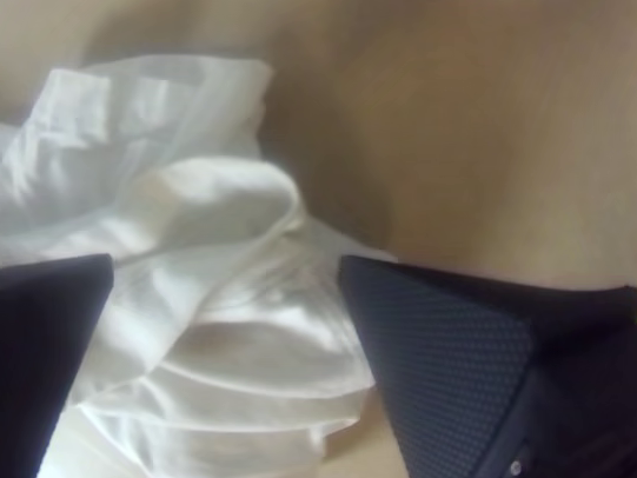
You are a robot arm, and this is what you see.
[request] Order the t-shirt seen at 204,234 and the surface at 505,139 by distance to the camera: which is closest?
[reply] The nearer one is the t-shirt seen at 204,234.
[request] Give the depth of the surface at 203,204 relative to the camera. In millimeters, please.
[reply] It's 137 millimeters away.
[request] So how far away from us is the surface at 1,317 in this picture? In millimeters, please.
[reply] Looks like 54 millimeters.
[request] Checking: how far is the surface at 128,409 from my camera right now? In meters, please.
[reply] Somewhere near 0.157 meters.
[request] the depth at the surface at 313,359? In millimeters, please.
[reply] Its depth is about 144 millimeters.
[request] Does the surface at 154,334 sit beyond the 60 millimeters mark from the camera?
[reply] yes
